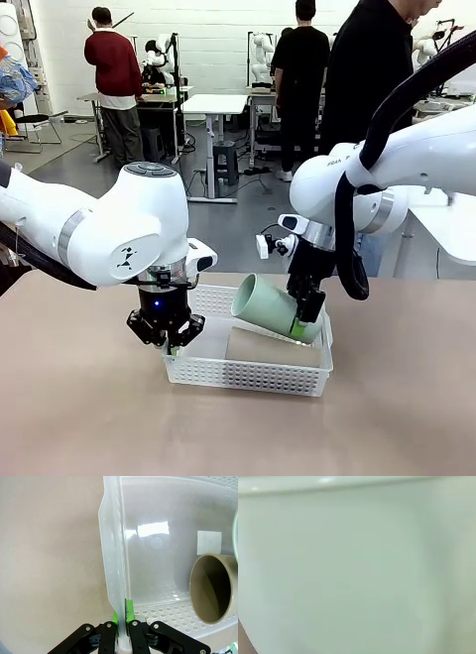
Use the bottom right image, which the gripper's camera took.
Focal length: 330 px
What depth would a depth sensor at the camera report for the cup at pixel (370,584)? Roughly is fine. Around 6cm.
How far back from the lens is the surface at (327,555)? Roughly is fine. Around 5cm.
Not the pixel distance, the real one: how far is the surface at (332,617) from the cup at pixel (370,584)? Roughly is fine. Around 1cm.
